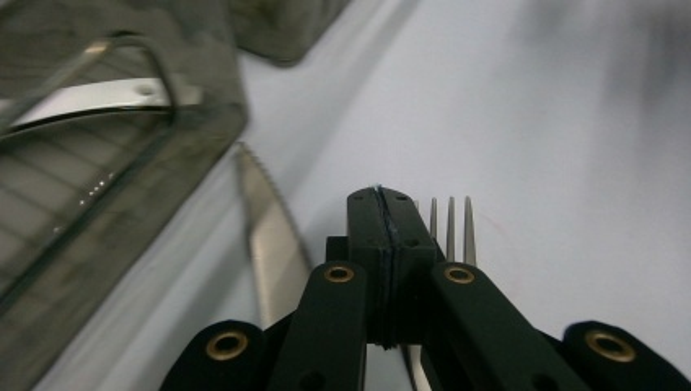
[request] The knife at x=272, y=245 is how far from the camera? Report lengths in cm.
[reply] 11.7 cm
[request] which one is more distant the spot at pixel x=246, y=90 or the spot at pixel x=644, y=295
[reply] the spot at pixel x=246, y=90
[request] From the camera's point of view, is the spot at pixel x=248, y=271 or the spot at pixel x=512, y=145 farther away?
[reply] the spot at pixel x=512, y=145
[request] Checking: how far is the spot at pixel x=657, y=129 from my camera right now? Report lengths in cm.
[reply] 15.4 cm
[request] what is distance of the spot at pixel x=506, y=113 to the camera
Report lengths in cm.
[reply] 15.5 cm
